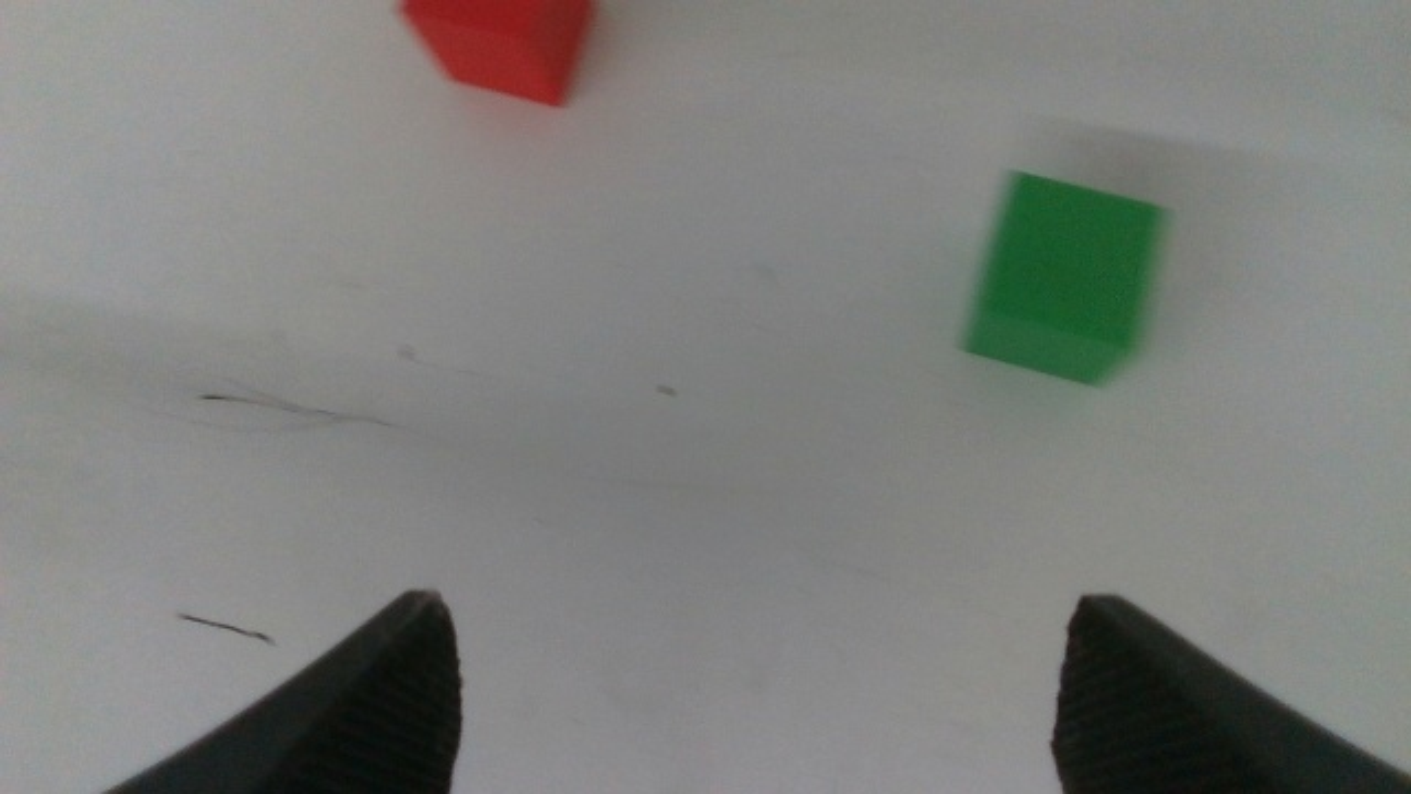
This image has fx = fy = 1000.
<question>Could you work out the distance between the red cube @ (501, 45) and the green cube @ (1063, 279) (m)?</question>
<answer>0.215m.</answer>
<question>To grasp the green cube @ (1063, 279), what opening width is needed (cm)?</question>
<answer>4.9cm.</answer>
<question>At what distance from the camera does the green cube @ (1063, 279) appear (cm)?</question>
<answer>31.1cm.</answer>
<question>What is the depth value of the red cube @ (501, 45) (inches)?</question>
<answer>14.4in.</answer>
